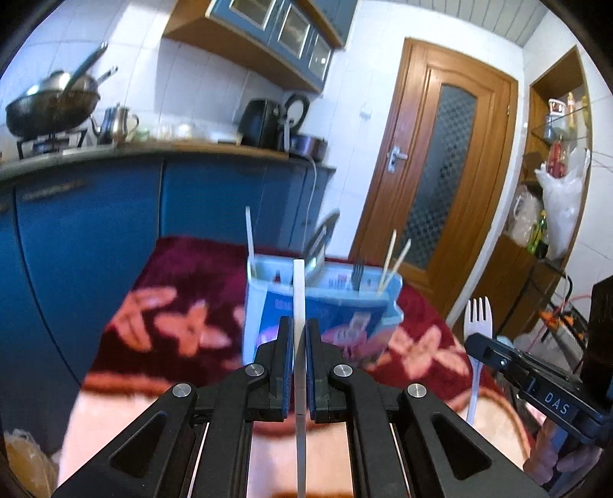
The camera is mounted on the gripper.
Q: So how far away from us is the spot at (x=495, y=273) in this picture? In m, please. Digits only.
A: 1.04
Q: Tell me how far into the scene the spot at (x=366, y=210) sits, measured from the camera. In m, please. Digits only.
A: 1.49
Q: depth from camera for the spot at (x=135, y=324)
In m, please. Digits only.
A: 0.25
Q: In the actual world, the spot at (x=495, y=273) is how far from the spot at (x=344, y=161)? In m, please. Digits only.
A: 1.20
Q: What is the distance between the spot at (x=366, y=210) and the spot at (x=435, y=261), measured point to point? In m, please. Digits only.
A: 0.58
